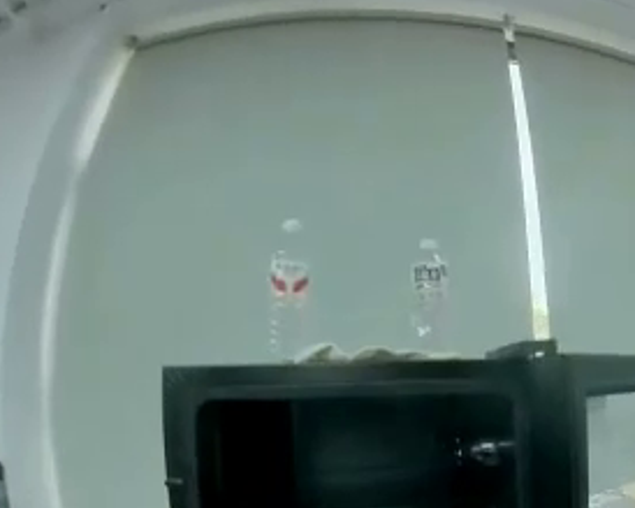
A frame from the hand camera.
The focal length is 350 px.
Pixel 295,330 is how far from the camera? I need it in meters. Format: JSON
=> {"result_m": 0.519}
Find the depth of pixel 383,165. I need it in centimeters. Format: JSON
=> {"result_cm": 130.6}
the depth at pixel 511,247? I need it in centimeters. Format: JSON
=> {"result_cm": 109.9}
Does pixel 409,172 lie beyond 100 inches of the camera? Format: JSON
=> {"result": false}
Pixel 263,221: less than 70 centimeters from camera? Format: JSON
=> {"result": false}
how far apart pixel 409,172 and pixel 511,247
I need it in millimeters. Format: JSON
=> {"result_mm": 459}
